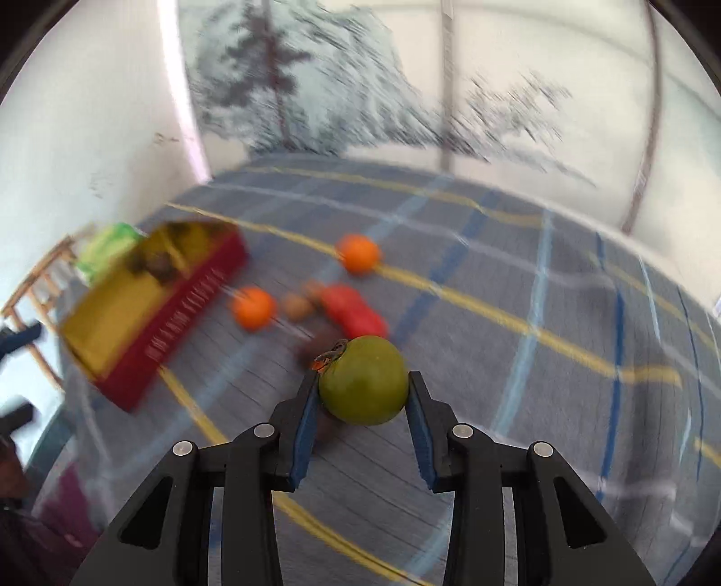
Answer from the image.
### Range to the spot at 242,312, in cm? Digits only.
22.3

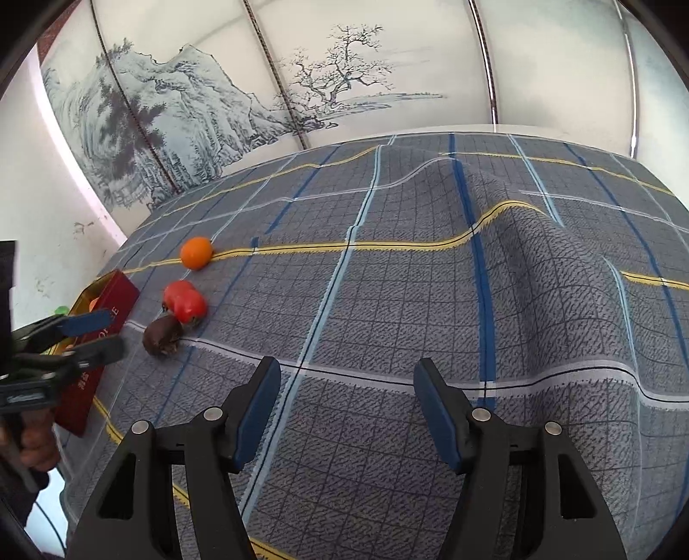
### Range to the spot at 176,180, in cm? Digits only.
71.4

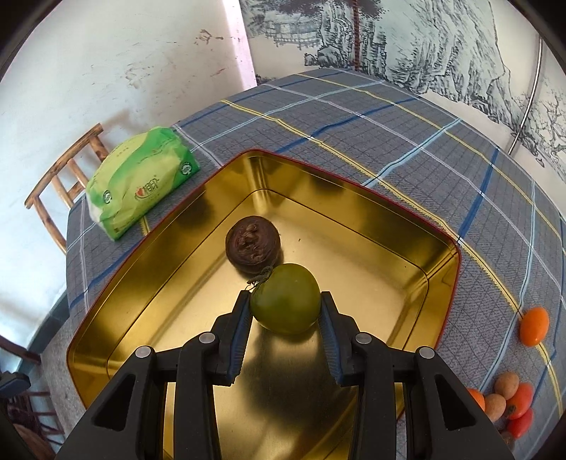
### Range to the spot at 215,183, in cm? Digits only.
15.4

